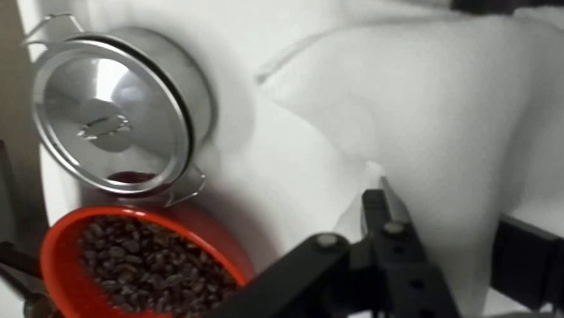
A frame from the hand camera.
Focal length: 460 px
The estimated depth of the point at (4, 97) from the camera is 1.42 metres.
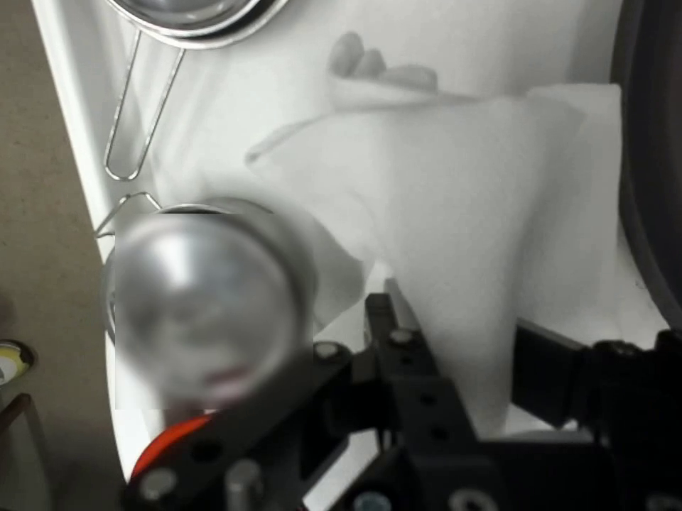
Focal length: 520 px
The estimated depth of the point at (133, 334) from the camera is 0.27 metres.
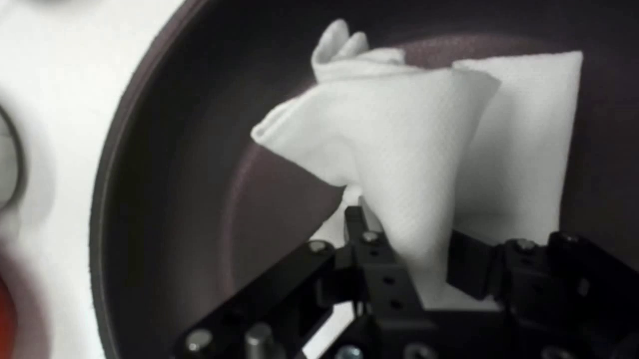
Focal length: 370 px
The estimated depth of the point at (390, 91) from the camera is 0.12 metres.
